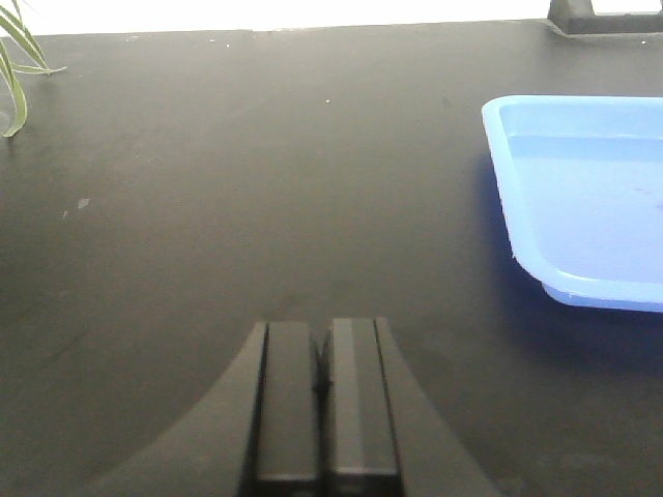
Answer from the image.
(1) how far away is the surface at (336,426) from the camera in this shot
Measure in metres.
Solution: 0.082
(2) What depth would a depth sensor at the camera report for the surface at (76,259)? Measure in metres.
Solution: 0.354
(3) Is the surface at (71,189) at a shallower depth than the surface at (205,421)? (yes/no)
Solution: no
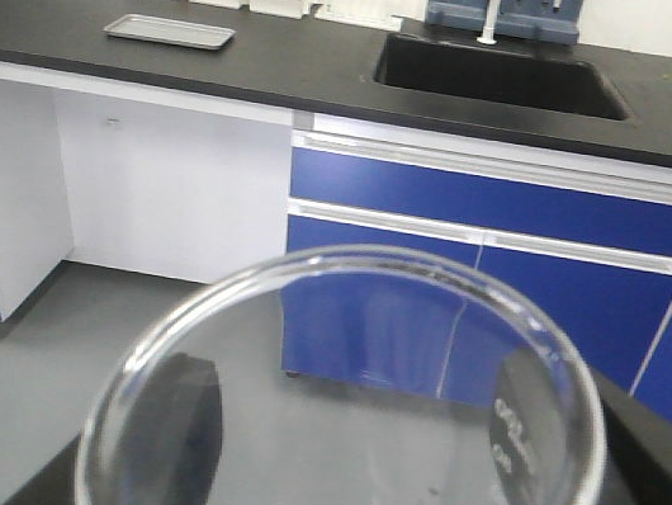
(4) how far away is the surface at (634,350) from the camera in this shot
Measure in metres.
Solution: 1.325
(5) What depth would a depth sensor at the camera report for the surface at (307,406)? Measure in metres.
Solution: 0.120
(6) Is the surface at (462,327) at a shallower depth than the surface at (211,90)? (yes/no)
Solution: yes
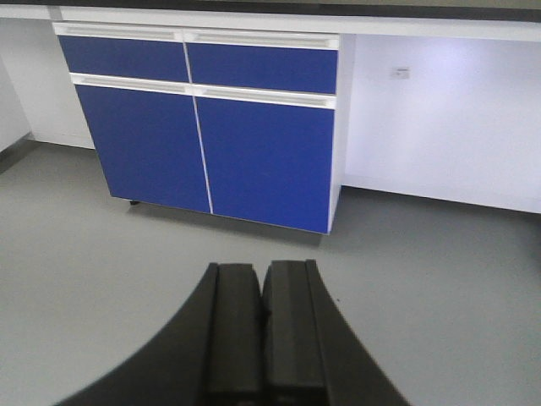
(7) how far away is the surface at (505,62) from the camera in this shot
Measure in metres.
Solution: 1.171
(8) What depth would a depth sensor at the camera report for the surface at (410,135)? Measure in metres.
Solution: 1.380
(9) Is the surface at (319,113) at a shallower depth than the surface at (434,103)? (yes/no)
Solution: yes
